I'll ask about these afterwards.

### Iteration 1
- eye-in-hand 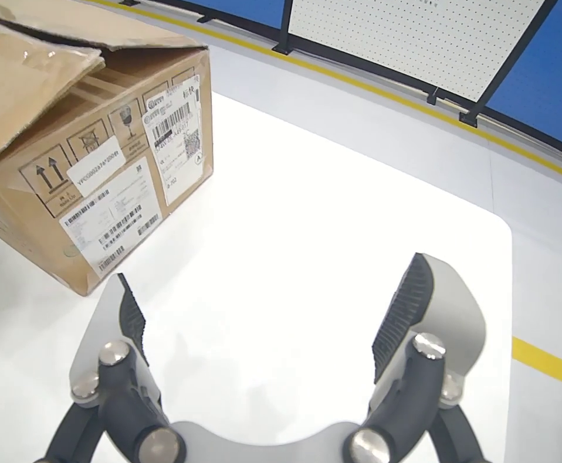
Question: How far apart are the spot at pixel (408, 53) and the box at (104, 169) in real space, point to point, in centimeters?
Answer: Around 233.8 cm.

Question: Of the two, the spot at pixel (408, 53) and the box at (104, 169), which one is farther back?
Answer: The spot at pixel (408, 53).

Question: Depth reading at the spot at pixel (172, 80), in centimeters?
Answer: Around 26.3 cm.

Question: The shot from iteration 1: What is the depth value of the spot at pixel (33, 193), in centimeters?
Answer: Around 19.5 cm.


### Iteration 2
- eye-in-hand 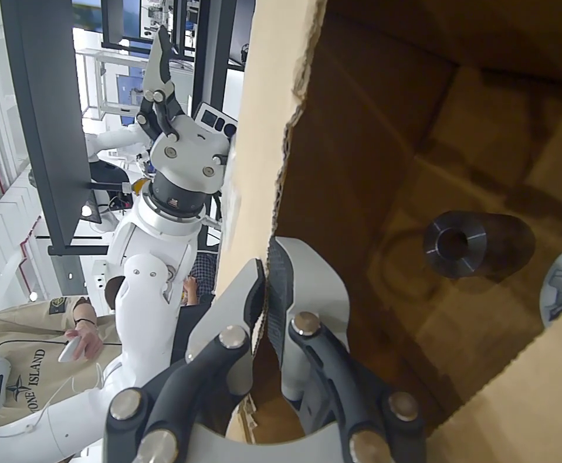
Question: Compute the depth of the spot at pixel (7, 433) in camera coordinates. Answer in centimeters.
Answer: Around 38.7 cm.

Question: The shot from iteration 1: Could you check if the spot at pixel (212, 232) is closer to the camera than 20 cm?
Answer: No.

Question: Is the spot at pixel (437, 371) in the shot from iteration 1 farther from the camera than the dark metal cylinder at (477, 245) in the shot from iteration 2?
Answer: No.

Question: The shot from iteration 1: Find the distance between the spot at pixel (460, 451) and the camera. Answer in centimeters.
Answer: Around 6.8 cm.

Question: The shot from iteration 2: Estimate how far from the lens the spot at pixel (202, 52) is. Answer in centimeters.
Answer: Around 68.8 cm.

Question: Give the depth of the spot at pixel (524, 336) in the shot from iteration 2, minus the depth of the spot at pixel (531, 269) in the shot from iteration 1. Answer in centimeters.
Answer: -113.8 cm.

